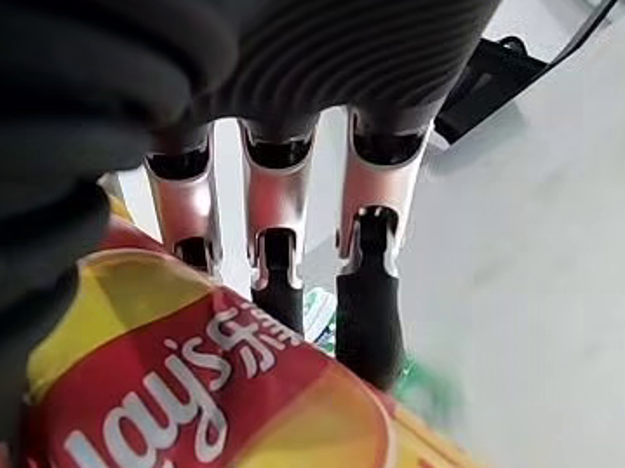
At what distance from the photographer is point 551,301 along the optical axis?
36.0cm

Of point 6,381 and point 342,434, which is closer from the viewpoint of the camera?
point 6,381

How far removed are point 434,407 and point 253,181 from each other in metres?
0.274

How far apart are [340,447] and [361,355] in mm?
53

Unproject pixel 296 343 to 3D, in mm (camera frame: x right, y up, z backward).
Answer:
(-3, -21, -102)

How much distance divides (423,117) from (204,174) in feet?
0.185

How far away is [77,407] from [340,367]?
0.047 metres

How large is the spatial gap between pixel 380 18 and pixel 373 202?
0.066 metres

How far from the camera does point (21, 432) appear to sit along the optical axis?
77 millimetres

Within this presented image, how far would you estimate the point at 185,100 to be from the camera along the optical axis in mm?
71

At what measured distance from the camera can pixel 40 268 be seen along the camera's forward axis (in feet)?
0.198

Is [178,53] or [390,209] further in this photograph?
[390,209]

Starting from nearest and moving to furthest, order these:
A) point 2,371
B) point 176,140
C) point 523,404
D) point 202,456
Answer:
point 2,371 < point 202,456 < point 176,140 < point 523,404

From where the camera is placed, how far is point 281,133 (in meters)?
0.112

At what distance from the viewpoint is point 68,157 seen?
58 mm

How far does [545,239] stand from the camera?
0.413 metres

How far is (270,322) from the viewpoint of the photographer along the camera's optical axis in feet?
0.346

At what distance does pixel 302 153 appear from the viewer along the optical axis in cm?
13.4

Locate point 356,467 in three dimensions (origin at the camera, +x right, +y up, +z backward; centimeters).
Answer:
(0.7, -3.6, -8.4)

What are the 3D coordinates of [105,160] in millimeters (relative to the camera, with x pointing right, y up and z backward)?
(-25, 9, -64)

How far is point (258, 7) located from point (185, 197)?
0.079m

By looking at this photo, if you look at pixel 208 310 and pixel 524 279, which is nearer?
pixel 208 310

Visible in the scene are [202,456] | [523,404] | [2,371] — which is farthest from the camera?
[523,404]
